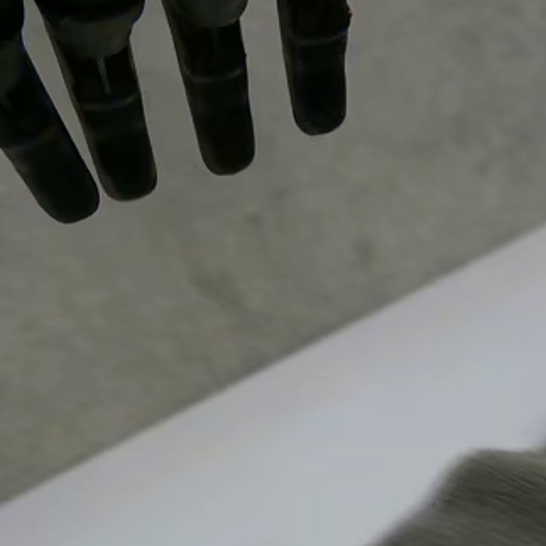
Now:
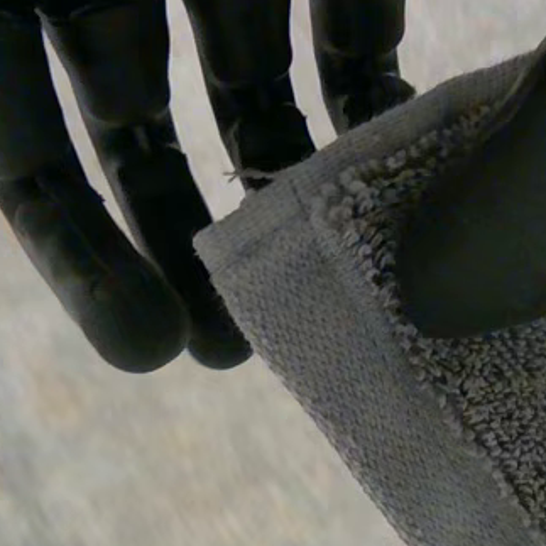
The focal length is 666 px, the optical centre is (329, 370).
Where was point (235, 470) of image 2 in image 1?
out of view
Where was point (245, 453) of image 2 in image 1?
out of view
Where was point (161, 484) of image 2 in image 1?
out of view
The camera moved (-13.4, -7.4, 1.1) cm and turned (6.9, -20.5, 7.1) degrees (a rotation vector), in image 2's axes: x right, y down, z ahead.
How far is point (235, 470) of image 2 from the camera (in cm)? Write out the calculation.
In image 1: out of view, so can't triangulate
Estimated depth ≈ 63.7 cm
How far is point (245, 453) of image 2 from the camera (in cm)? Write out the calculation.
In image 1: out of view, so can't triangulate
Estimated depth ≈ 63.8 cm
